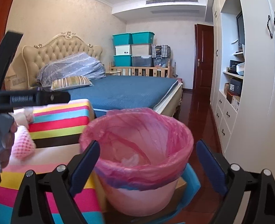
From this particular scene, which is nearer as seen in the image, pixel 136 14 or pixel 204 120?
pixel 204 120

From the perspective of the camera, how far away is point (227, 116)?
1091 millimetres

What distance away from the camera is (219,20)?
4.462ft

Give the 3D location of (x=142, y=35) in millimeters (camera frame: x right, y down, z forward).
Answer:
(101, -1994, 2962)

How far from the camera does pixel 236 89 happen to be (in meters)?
0.972

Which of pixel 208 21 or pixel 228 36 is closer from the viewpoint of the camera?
pixel 228 36

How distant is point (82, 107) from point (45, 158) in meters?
0.298

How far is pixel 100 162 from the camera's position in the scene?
18.4 centimetres

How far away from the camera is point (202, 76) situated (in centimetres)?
324.7

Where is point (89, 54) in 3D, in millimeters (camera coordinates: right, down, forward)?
(-1129, -1323, 2646)

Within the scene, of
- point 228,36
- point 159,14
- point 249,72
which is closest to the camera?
point 249,72

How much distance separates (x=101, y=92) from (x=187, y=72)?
3.194 meters

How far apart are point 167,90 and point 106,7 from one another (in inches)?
132.04

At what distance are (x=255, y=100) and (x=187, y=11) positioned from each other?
3.518m

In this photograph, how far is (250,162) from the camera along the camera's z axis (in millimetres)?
465

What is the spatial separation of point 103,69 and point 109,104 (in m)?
1.726

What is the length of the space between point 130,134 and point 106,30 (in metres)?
3.683

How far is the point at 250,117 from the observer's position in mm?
575

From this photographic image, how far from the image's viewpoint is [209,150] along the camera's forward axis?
8.6cm

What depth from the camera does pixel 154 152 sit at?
1.112 feet

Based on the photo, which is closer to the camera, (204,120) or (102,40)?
(204,120)

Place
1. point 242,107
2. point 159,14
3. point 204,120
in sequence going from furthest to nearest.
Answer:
point 159,14 > point 204,120 > point 242,107

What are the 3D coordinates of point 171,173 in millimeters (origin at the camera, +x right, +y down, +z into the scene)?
(49, 95, 175)
